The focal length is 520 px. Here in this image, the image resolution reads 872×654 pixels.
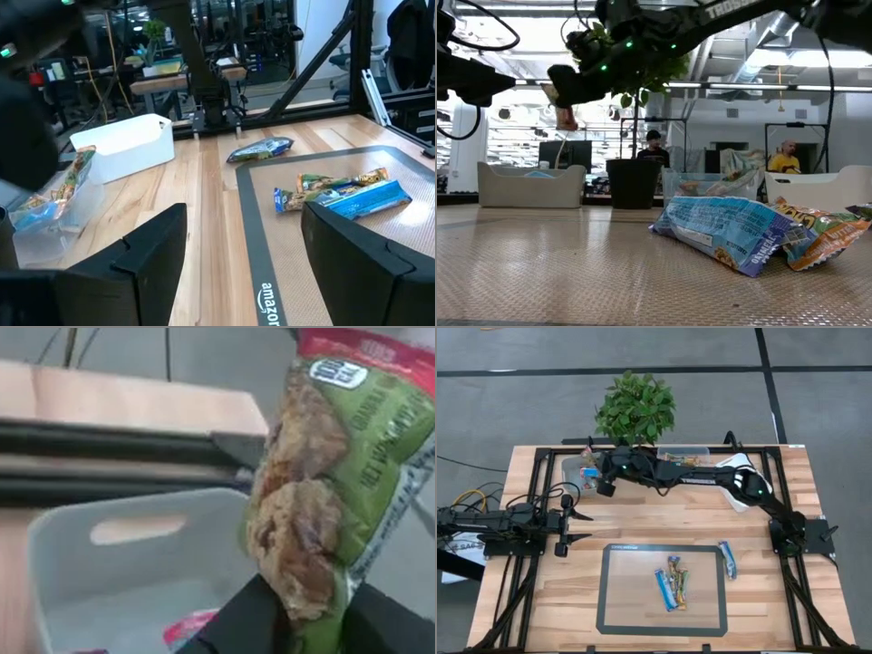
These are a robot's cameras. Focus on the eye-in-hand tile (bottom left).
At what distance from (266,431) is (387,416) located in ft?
1.48

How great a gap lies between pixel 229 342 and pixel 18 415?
2.19 metres

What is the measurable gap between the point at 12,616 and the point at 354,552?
0.28 meters

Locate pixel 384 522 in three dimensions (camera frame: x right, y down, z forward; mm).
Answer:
(28, 5, 86)

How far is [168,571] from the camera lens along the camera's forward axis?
1.137 feet

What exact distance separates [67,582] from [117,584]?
3.3cm

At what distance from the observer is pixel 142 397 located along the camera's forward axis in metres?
0.51

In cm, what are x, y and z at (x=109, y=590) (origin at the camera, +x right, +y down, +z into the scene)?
(-6.7, 6.3, 32.9)

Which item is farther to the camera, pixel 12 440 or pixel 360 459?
pixel 12 440

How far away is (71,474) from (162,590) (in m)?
0.12

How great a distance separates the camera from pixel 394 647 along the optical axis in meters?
0.07

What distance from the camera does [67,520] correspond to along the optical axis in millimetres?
289

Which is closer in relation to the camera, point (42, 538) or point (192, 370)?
point (42, 538)

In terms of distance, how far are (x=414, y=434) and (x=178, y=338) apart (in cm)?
240.6

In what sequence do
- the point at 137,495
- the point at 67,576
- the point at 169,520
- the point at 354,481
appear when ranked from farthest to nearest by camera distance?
the point at 137,495 > the point at 169,520 > the point at 67,576 > the point at 354,481

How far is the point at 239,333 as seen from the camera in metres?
2.63

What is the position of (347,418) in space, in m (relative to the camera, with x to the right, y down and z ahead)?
(0.023, -0.013, 0.090)

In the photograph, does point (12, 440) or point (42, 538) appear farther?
point (12, 440)

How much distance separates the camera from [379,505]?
8.6 centimetres

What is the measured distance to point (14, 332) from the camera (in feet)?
6.63

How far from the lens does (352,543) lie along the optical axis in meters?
0.09

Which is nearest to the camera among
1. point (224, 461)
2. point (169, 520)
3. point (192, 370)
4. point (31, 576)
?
point (31, 576)

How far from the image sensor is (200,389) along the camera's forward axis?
1.835 feet
